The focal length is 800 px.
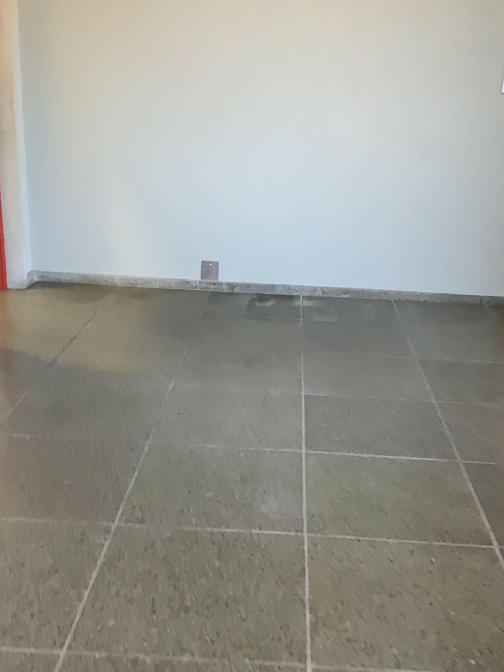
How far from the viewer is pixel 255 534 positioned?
9.31ft

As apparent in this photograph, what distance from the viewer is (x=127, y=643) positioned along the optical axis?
2.27 metres

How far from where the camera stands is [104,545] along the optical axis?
274 cm

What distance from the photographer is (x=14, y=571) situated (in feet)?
8.43

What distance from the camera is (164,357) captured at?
4.54m

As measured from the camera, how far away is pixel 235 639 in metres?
2.31

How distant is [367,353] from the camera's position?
15.5 feet

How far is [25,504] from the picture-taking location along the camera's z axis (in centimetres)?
298

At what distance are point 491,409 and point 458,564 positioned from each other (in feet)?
4.79

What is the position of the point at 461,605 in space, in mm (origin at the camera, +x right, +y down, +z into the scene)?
(664, 854, 2494)

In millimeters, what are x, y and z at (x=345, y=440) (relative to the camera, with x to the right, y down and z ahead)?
(424, 474, 3619)

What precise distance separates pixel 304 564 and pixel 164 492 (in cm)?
68

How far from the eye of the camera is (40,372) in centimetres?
423

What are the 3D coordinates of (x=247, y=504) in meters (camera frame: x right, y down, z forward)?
(-0.02, 0.64, 3.04)
